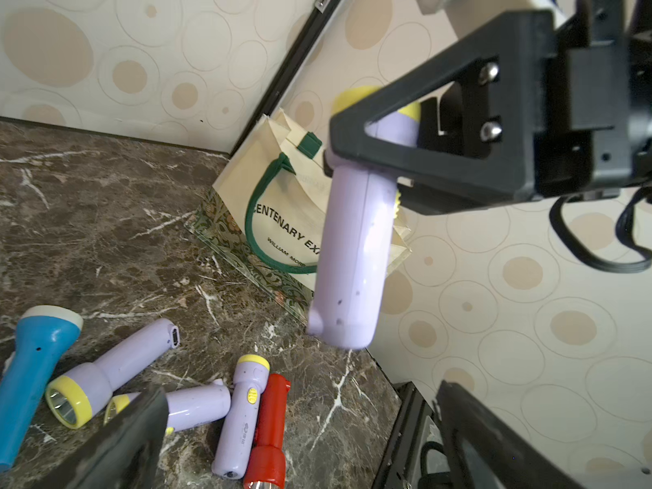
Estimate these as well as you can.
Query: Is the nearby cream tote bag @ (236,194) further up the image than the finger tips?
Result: Yes.
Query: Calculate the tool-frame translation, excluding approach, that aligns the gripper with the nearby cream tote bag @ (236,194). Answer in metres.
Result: 0.104 metres left, 0.045 metres down.
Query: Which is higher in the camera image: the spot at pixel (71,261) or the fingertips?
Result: The spot at pixel (71,261).
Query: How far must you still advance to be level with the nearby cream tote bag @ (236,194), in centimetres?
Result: Around 36.8 centimetres.
